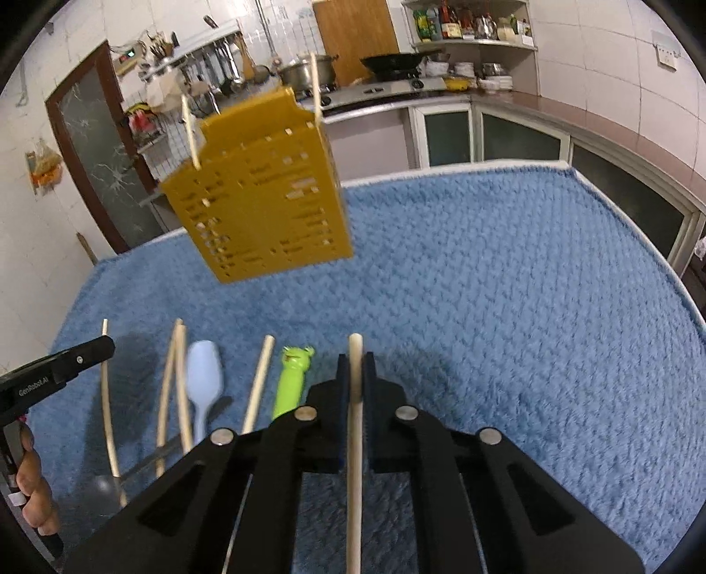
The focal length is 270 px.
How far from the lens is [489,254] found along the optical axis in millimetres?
226

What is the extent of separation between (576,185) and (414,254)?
310 mm

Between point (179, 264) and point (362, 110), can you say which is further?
point (362, 110)

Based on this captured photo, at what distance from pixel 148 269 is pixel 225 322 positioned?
0.26 metres

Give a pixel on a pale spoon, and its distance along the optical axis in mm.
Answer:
(202, 375), 187 mm

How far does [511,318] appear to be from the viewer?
177 millimetres

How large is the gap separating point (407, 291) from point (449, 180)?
18.3 cm

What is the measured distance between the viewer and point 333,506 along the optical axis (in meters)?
0.12

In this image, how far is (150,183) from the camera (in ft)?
4.17

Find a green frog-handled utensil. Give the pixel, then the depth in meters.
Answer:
[293,379], 0.172 meters

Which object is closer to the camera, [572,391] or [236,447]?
[236,447]

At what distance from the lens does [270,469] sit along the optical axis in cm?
5.3

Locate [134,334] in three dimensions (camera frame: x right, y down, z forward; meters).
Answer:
(-0.272, 0.054, 0.253)

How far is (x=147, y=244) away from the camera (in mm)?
435

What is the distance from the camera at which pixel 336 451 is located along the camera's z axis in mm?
64

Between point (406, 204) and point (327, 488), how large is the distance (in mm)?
296

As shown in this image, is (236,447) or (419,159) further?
(419,159)

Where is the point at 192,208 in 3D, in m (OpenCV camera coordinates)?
(-0.148, -0.075, 0.210)

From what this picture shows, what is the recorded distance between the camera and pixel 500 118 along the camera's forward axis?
837mm
